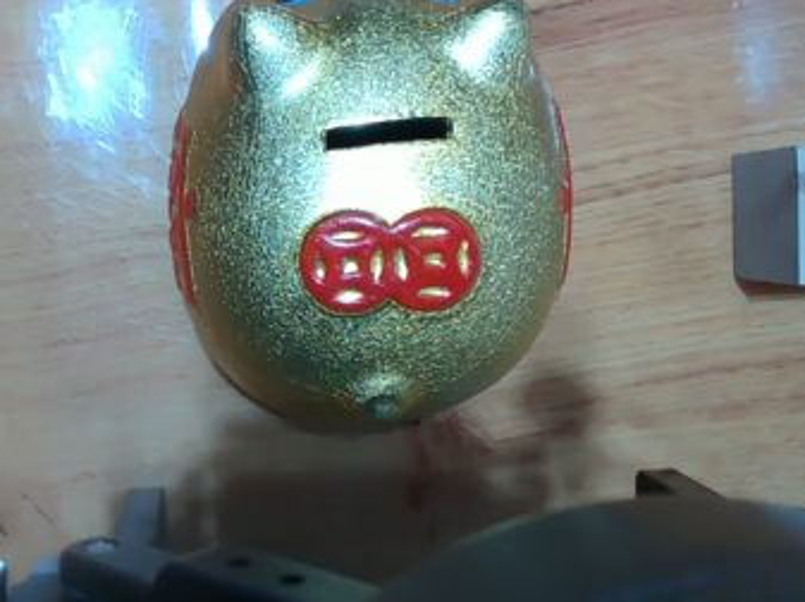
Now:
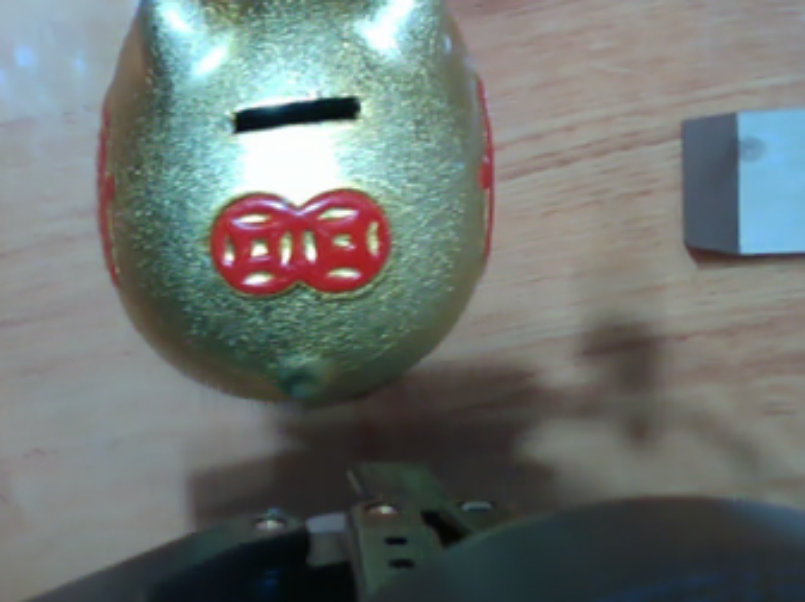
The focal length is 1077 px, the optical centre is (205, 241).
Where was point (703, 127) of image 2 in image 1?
[754, 162]
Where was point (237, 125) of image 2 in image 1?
[328, 142]
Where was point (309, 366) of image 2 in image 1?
[393, 386]
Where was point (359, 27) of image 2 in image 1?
[449, 49]
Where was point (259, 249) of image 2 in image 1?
[350, 266]
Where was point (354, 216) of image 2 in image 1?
[446, 235]
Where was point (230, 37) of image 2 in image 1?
[321, 55]
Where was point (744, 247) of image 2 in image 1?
[803, 278]
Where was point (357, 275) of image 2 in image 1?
[446, 294]
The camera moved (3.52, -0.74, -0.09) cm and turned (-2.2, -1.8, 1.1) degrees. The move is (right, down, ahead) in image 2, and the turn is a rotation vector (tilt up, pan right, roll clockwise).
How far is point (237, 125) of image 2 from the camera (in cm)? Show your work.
In image 1: (328, 142)
Lens distortion: small
With the camera's turn undone = (328, 142) rotated by (2.2, 1.8, -1.1) degrees = (361, 97)
Disparity in x = 361 − 237 = 124 px
Pixels from centre = 361 − 205 = 156 px
Depth = (focal length × move right − pixels from centre × move ahead) ÷ disparity = (1077 × 3.52 − 156 × (-0.09)) ÷ 124 = (3791.04 − (-14.04)) ÷ 124 = 3805.08 ÷ 124 = 30.7 cm
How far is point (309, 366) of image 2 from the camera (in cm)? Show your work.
In image 1: (393, 386)
Lens distortion: small
With the camera's turn undone = (393, 386) rotated by (2.2, 1.8, -1.1) degrees = (430, 341)
Disparity in x = 430 − 309 = 121 px
Pixels from centre = 430 − 205 = 225 px
Depth = (focal length × move right − pixels from centre × move ahead) ÷ disparity = (1077 × 3.52 − 225 × (-0.09)) ÷ 121 = (3791.04 − (-20.25)) ÷ 121 = 3811.29 ÷ 121 = 31.5 cm
